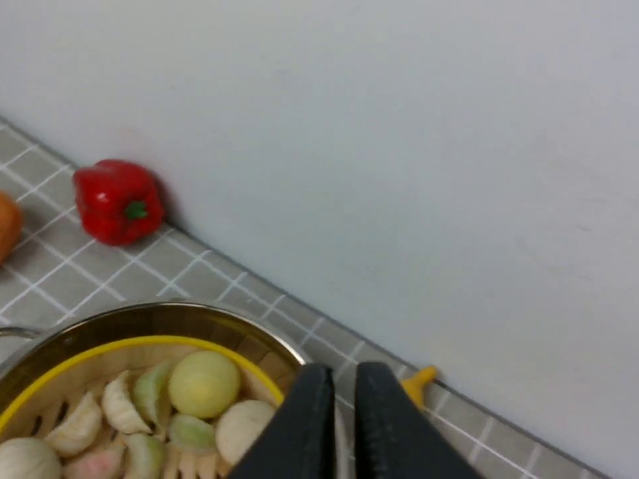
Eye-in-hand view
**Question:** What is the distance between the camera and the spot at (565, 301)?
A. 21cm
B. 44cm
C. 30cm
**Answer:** B

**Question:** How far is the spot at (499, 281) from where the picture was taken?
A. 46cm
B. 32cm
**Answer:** A

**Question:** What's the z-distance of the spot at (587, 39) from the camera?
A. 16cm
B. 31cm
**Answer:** B

